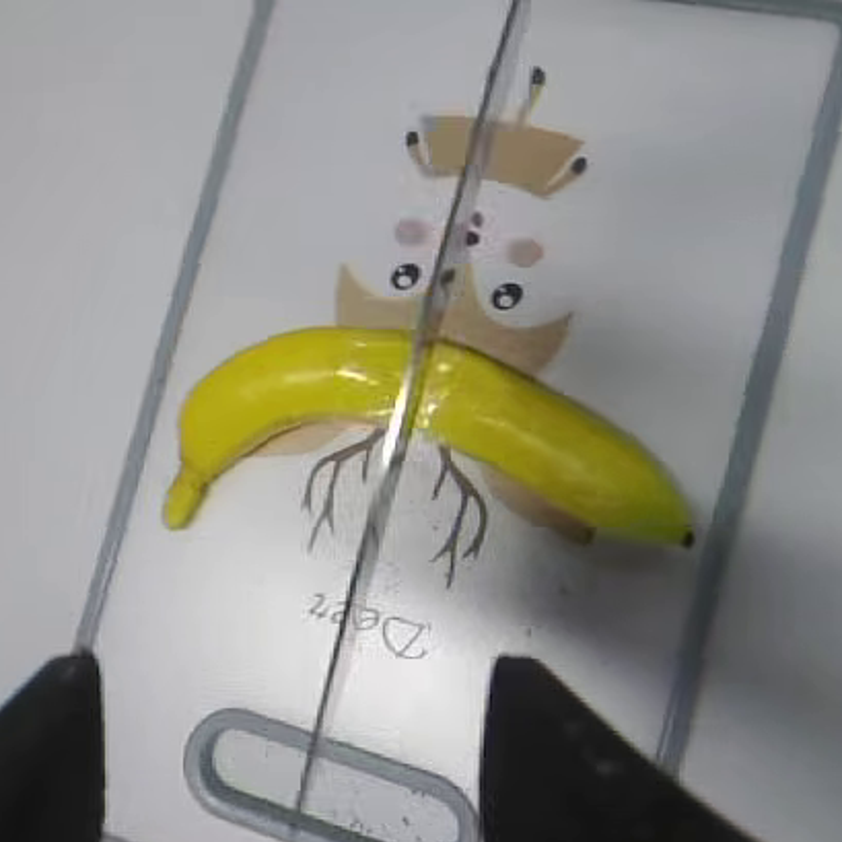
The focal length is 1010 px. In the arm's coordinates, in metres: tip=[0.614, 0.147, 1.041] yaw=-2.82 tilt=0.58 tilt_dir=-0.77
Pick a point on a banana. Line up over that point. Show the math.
Banana: at (433, 421)
Going straight down, the gripper lands at: (483, 657)
Gap right in the picture ≈ -0.011 m
Gap up in the picture ≈ 0.080 m
Picture right, in the arm's axes = (cos(yaw), sin(yaw)) = (cos(-2.82), sin(-2.82)) = (-0.949, -0.316)
Picture up, in the arm's axes = (-sin(yaw), cos(yaw)) = (0.316, -0.949)
Move = gap right * picture right + gap up * picture up = -0.011 * (-0.949, -0.316) + 0.080 * (0.316, -0.949) = (0.036, -0.072) m
Goal = tip + move = (0.614, 0.147) + (0.036, -0.072) = (0.650, 0.075) m
Length of the move = sqrt(0.036^2 + (-0.072)^2) = 0.080 m
Lined up to begin with (within 0.02 m)? 0.080 >= 0.02, so no
